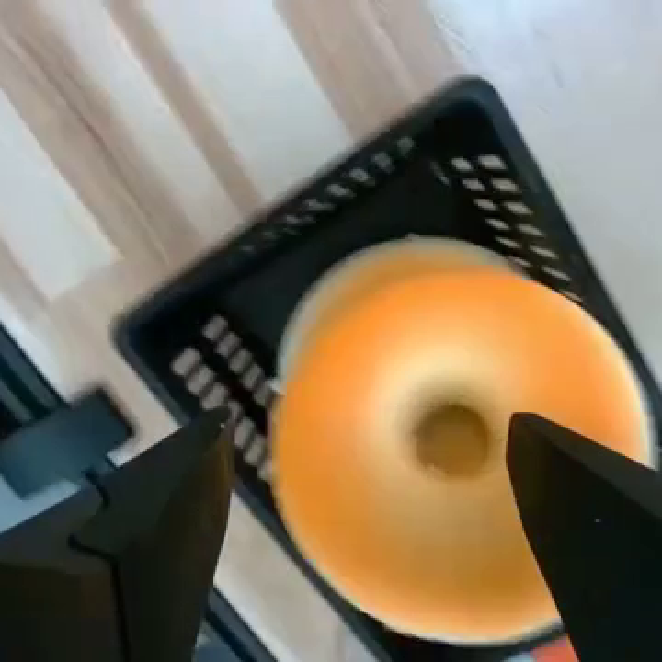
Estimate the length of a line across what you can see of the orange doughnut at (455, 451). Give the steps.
True size ≈ 7.1 cm
Opposite edges: (356, 604), (545, 289)
Size in the image = √((545 − 356)² + (604 − 289)²) = 367 px
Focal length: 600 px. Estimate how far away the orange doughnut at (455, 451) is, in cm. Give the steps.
Distance = focal length × true size ÷ size in the image = 600 × 7.1 ÷ 367 = 11.6 cm
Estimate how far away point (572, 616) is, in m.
0.084
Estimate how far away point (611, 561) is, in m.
0.074
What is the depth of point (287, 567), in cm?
24.8
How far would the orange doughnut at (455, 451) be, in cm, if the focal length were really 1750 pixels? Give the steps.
Distance = focal length × true size ÷ size in the image = 1750 × 7.1 ÷ 367 = 33.9 cm
